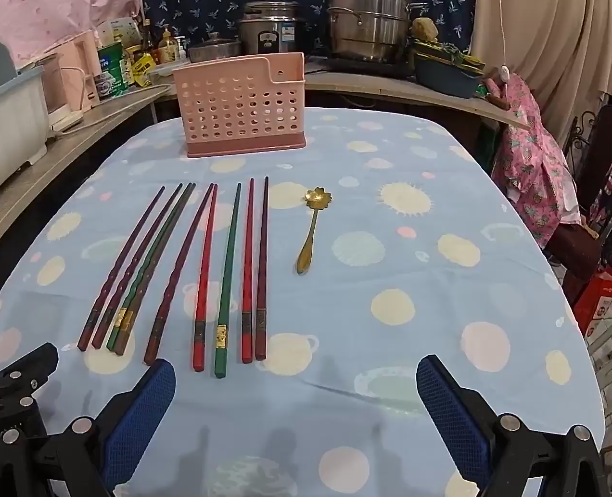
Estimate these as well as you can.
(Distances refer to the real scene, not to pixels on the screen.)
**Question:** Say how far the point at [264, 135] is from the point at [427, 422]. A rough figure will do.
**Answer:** 16 in

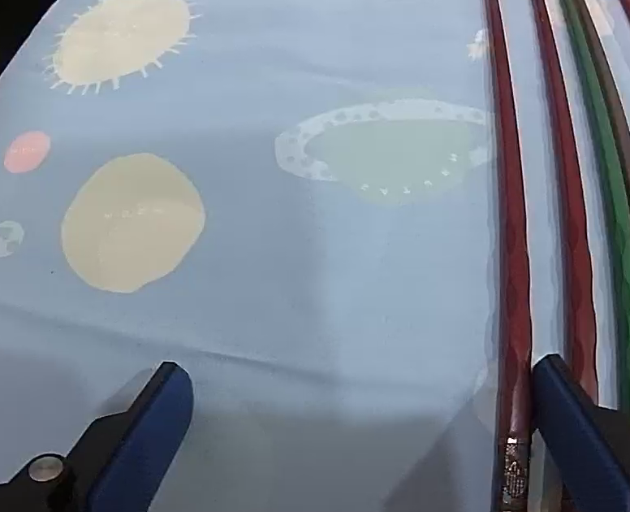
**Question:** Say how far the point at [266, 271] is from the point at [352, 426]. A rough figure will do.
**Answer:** 2 in

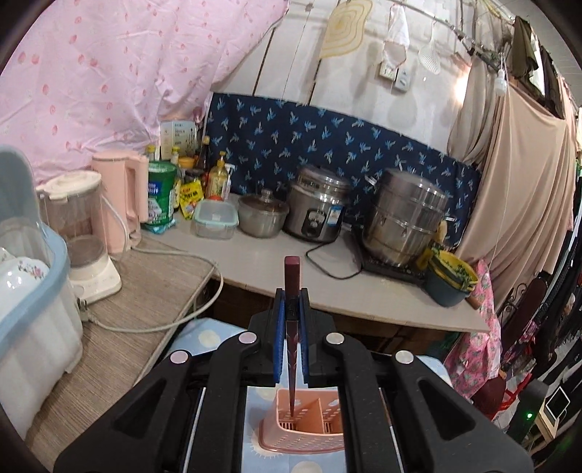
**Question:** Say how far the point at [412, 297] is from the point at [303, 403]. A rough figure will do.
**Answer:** 24 in

